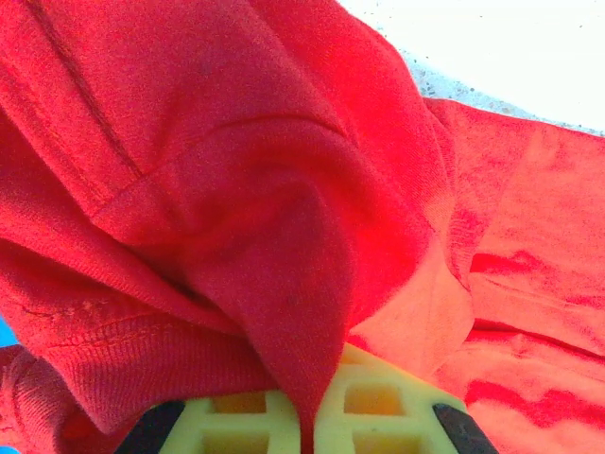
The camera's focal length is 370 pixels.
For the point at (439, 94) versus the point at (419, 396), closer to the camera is the point at (419, 396).
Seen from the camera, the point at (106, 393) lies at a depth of 6 cm.
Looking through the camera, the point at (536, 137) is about 21 cm away.
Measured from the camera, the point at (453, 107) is 21 cm away.
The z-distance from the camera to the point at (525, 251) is 22 cm.
